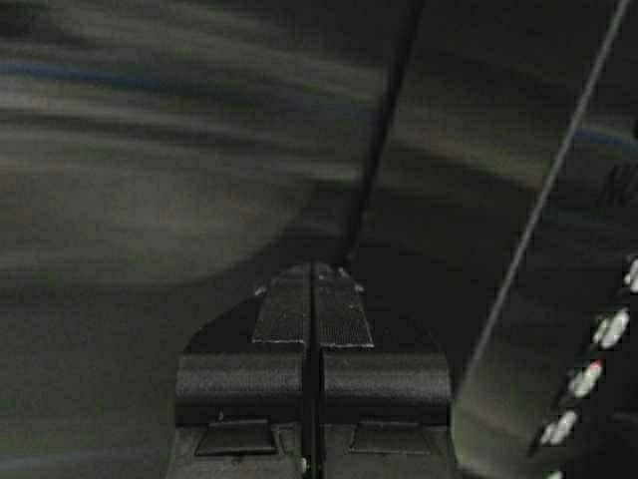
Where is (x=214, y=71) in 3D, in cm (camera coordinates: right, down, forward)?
(-3.4, -6.1, 21.7)

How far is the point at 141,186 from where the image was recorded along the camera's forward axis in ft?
0.725

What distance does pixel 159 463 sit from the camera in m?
0.288

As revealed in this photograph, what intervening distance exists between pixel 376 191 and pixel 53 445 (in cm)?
15.7

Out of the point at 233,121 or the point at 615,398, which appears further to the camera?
the point at 615,398

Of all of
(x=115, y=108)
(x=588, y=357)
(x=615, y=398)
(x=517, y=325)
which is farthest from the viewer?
(x=615, y=398)

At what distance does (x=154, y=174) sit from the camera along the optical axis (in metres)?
0.221

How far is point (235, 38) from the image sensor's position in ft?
0.707

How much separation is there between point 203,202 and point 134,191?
0.085ft

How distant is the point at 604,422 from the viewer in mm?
455

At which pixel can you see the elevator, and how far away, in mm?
[149, 150], 217 mm

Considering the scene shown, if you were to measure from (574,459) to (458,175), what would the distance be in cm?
30.1

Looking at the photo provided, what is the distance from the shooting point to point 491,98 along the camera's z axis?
0.698 feet

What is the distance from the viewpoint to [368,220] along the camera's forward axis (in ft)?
0.881

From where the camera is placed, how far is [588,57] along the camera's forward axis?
18.5 cm

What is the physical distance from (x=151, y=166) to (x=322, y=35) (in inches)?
2.92

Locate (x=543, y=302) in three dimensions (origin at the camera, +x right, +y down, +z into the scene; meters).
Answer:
(0.088, 0.017, 0.261)

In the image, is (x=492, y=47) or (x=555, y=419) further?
(x=555, y=419)
